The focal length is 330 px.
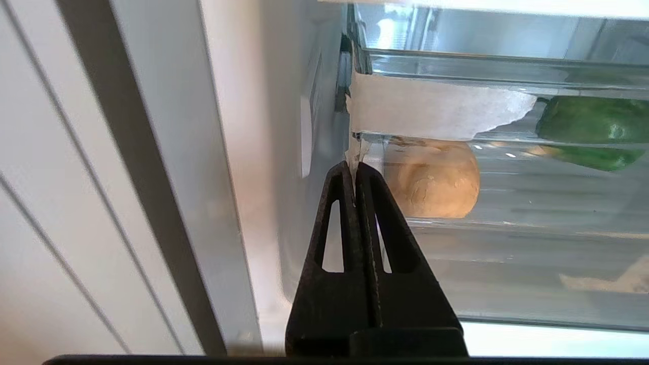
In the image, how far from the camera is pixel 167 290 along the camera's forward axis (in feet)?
0.938

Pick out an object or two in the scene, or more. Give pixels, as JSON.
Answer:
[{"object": "clear fridge drawer", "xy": [507, 263]}]
